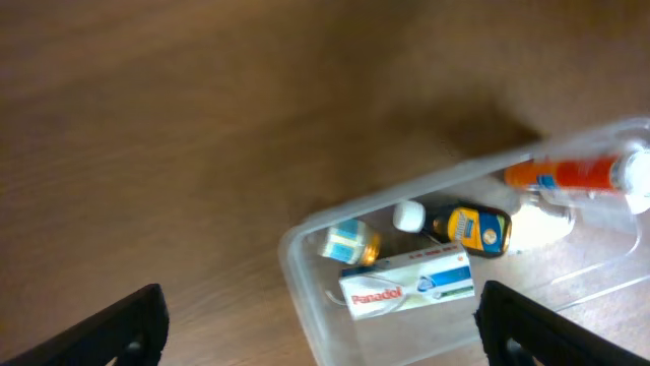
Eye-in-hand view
Query: How wide do my fingers need to spread to hold the white cap at (409, 209)?
[A] 5 cm [B] 3 cm
Result: [B]
Query: How far is the white cap at (409, 209) to the container at (576, 258)?
[A] 22 cm [B] 88 cm [C] 44 cm [D] 176 cm
Result: [A]
Query: Tell me the distance from the camera to the container at (576, 258).
[A] 37 cm [B] 68 cm
Result: [A]
